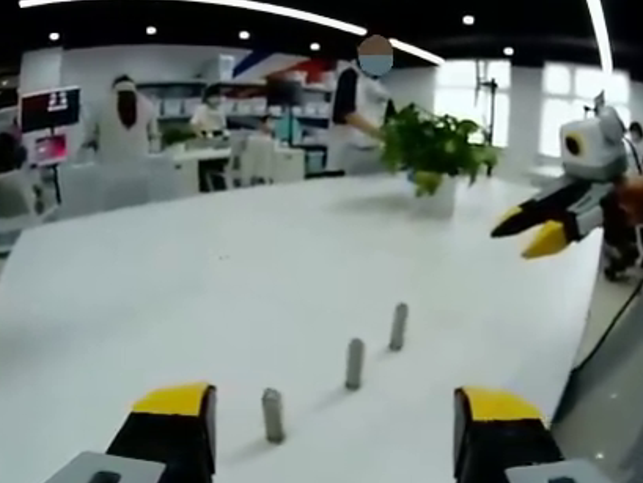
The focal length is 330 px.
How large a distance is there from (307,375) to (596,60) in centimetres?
525.1

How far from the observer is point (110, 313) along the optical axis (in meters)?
0.412

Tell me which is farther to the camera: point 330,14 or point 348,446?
point 330,14

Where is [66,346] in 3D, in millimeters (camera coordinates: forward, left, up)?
(322, 332, -137)

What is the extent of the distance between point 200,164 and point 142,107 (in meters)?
0.974

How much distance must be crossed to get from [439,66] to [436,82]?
0.286 metres

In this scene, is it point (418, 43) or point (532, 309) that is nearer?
point (532, 309)

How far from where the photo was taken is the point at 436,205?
98.6 centimetres

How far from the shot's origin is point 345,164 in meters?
1.815

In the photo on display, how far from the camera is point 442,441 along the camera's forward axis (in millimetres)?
237

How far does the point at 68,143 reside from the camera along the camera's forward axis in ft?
8.663

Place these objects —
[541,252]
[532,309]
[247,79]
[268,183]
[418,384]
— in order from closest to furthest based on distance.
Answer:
1. [541,252]
2. [418,384]
3. [532,309]
4. [268,183]
5. [247,79]

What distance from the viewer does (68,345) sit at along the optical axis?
0.325 m

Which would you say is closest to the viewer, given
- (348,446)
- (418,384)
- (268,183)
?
(348,446)

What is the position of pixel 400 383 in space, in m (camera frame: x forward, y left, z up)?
(0.316, -0.079, -0.147)

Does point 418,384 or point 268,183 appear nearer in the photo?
point 418,384

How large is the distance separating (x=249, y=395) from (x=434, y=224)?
2.417 feet

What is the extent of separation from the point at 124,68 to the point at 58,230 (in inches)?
192.91

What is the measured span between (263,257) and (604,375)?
588mm

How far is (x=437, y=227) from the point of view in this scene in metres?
0.865

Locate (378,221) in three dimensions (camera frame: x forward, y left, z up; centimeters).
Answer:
(90.9, -15.6, 5.6)

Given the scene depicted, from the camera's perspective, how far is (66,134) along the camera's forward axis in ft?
8.480

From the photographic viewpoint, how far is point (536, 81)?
357.2cm
